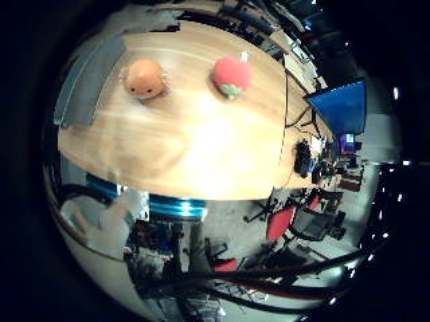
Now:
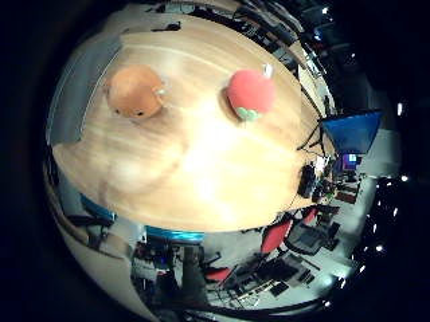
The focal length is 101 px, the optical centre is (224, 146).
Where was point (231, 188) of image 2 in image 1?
[224, 154]
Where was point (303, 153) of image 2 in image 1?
[294, 131]
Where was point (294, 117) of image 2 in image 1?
[279, 95]
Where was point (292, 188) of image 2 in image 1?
[287, 165]
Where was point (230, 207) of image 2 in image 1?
[225, 172]
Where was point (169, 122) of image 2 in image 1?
[171, 101]
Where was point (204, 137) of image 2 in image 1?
[198, 111]
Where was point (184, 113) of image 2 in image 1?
[182, 94]
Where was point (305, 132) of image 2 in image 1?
[295, 111]
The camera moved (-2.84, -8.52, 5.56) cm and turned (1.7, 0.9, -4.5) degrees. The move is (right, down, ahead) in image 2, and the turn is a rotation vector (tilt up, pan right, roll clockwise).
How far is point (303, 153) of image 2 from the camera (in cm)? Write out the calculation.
Same point in image 1: (294, 131)
Lens distortion: too large to triangulate
Estimated depth ~ 50.6 cm
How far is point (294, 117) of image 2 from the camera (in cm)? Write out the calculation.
Same point in image 1: (279, 95)
Lens distortion: too large to triangulate
Estimated depth ~ 38.9 cm
